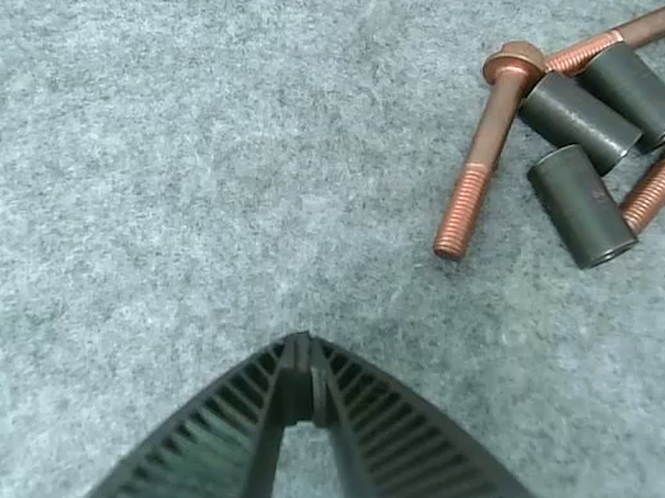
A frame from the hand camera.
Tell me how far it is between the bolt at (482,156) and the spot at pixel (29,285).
It's about 13.8 cm.

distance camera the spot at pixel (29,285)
The depth is 16.8 cm.

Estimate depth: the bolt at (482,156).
Its depth is about 17.5 cm.

